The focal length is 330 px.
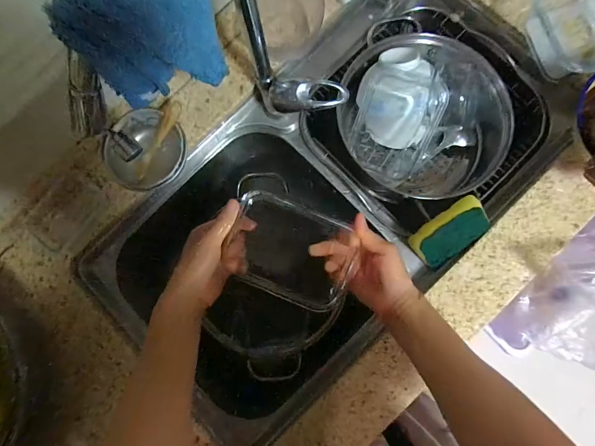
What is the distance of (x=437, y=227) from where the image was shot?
1.522ft

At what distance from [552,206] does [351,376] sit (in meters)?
0.374

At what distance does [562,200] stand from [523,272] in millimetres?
119

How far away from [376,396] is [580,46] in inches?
23.82

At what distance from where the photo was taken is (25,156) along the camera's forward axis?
450 millimetres

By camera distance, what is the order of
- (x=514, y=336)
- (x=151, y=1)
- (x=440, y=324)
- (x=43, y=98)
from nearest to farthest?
(x=151, y=1)
(x=440, y=324)
(x=43, y=98)
(x=514, y=336)

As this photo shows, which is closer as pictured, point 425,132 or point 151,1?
point 151,1

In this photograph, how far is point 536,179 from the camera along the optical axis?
0.485 m

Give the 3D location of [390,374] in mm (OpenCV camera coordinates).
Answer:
(129, 211, 461)

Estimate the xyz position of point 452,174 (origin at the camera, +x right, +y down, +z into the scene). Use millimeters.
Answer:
(275, -87, 588)

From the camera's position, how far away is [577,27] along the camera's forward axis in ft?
1.666

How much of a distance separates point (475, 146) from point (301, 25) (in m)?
0.356

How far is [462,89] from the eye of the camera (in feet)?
1.813

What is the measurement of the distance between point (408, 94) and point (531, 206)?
0.240m

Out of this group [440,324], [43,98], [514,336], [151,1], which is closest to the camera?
[151,1]

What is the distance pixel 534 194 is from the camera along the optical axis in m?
0.478

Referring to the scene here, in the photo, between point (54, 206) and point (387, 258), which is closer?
point (387, 258)

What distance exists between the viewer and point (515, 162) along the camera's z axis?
1.712 feet

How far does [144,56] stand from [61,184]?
0.328m

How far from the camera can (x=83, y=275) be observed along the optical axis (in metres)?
0.517

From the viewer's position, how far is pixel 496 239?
1.560 feet

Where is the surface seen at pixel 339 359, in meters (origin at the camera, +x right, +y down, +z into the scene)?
(0.062, 0.200, 0.485)

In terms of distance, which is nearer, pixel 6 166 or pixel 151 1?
pixel 151 1
